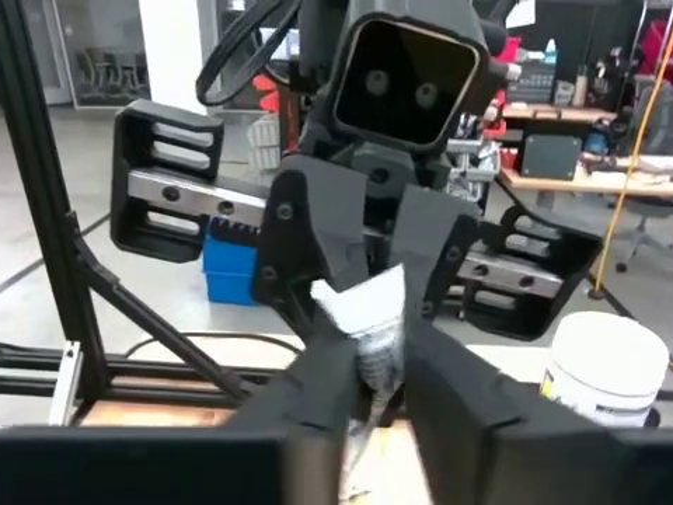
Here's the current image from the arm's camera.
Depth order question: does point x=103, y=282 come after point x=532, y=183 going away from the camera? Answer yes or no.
No.
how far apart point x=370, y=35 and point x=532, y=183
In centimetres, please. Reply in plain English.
That's roughly 217.3 cm.
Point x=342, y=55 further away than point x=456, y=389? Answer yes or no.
Yes.
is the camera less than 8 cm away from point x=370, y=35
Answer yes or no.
No.
